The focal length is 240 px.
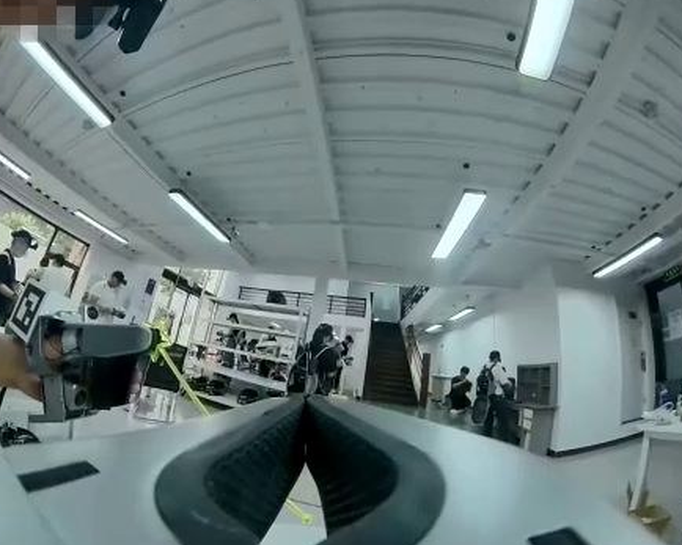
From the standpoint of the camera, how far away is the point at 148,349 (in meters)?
0.192

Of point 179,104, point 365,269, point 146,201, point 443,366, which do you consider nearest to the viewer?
point 179,104

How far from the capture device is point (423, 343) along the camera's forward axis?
19.420 feet

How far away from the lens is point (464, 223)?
7.202ft

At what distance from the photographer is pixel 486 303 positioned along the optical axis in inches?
202.60

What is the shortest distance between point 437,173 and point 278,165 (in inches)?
62.77

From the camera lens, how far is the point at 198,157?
216.9cm

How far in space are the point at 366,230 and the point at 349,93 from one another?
1.930m

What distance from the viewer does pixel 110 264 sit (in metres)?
4.019

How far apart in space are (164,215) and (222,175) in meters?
1.758

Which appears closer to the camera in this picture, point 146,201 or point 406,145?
point 406,145

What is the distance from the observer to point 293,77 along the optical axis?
1.441 meters

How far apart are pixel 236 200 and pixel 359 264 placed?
241.9cm

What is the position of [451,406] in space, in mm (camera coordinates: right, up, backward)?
(2590, -2987, -4846)

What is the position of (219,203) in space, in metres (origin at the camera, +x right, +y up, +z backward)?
(-1.668, 0.980, -2.960)

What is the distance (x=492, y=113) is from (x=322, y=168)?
148.4 centimetres

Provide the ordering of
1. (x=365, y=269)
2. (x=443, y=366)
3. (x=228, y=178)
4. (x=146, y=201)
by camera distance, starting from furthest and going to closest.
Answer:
(x=443, y=366), (x=365, y=269), (x=146, y=201), (x=228, y=178)

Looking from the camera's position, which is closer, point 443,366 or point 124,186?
point 124,186

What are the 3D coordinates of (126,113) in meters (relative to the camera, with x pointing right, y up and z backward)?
(-2.040, 1.612, -1.516)

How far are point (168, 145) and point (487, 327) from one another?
6480 mm

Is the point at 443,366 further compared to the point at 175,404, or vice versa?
the point at 443,366

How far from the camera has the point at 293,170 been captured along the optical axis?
2.352m

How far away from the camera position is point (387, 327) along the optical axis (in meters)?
5.660
